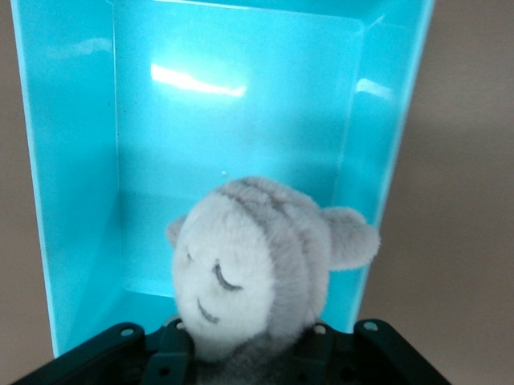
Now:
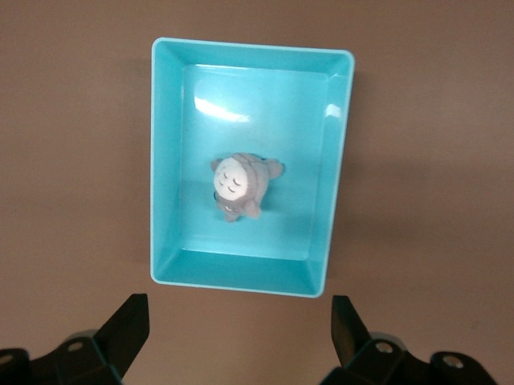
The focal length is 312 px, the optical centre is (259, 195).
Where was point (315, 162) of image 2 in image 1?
[332, 170]
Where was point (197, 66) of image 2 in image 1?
[137, 1]
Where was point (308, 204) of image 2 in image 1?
hidden
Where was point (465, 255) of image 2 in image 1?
out of view
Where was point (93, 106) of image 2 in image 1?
out of view
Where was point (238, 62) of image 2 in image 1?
out of view
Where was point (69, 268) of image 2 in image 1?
out of view
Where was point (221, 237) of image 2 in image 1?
hidden
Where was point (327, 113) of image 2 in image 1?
[357, 89]
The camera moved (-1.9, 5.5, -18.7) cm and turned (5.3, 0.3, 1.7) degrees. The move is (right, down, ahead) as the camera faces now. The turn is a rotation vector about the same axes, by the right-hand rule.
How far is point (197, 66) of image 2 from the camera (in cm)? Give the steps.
In image 1: (137, 1)
Lens distortion: small
Corrected for the turn = (137, 1) rotated by (-5.3, -0.3, -1.7) degrees = (136, 42)
Shift in x = 136 - 197 = -61 px
Pixels from centre = 136 - 259 = -123 px
Depth = (focal length · move right - pixels from centre · move ahead) / shift = (312 · (-1.9) - (-123) · (-18.7)) / (-61) = (-592.8 - 2300.1) / (-61) = -2892.9 / (-61) = 47.4 cm
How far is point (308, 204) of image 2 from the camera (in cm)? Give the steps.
In image 1: hidden, so can't triangulate
Depth by eye ≈ 50.8 cm
